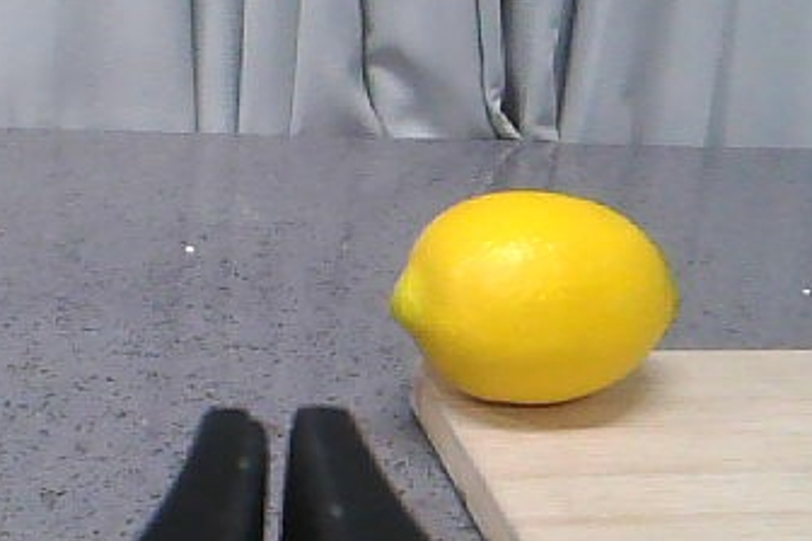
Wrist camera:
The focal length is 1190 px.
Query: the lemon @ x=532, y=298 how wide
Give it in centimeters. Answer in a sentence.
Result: The width of the lemon @ x=532, y=298 is 8.8 centimeters.
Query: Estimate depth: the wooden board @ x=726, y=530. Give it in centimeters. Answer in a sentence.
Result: The z-distance from the camera to the wooden board @ x=726, y=530 is 31.6 centimeters.
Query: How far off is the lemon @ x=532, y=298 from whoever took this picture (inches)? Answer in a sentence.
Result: Relative to the camera, the lemon @ x=532, y=298 sits at a depth of 13.5 inches.
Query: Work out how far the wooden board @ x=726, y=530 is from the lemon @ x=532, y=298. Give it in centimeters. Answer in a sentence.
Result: The segment joining the wooden board @ x=726, y=530 and the lemon @ x=532, y=298 has a length of 7.8 centimeters.
